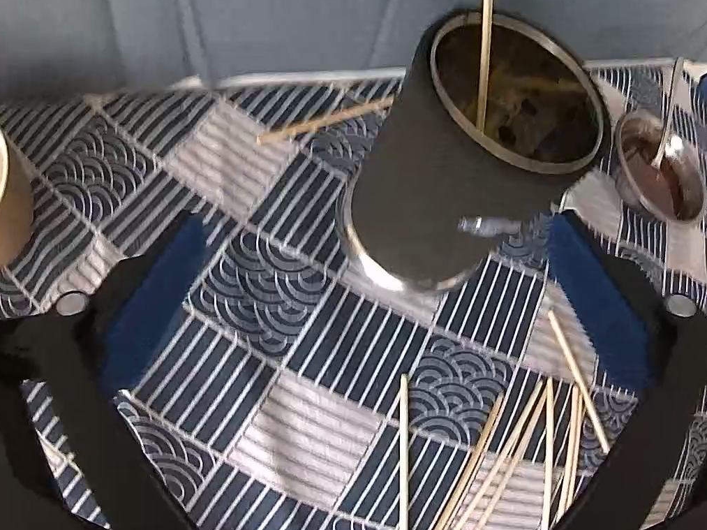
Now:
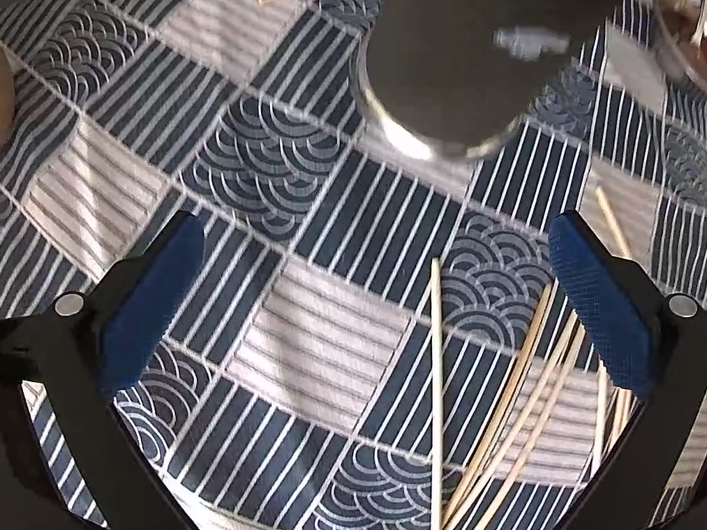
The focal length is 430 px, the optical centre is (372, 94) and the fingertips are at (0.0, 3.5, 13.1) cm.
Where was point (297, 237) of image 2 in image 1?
[289, 355]
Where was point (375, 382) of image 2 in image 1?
[352, 470]
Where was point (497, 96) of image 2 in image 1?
[462, 256]
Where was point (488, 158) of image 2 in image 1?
[453, 290]
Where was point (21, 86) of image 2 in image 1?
[38, 195]
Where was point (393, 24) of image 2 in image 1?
[377, 191]
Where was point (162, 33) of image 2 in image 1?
[169, 164]
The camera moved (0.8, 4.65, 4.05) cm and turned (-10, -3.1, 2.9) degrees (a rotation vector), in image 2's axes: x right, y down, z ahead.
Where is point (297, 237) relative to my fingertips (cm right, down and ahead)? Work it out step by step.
Same point in image 1: (289, 355)
Lens distortion: too large to triangulate
Depth: about 21.3 cm
Right of the camera: about -3.9 cm
Down from the camera: about 7.4 cm
Offset = (right, down, depth) - fingertips = (-3.9, 7.4, 21.3) - (0.0, 3.5, 13.1) = (-3.9, 3.9, 8.2) cm
Would the fingertips close on that exact spot? no
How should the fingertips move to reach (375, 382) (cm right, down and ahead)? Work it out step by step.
Same point in image 1: (352, 470)
Lens distortion: too large to triangulate
Depth: about 18.1 cm
Right of the camera: about 0.2 cm
Down from the camera: about 14.4 cm
Offset = (right, down, depth) - fingertips = (0.2, 14.4, 18.1) - (0.0, 3.5, 13.1) = (0.2, 10.9, 5.0) cm
Would the fingertips close on that exact spot? no
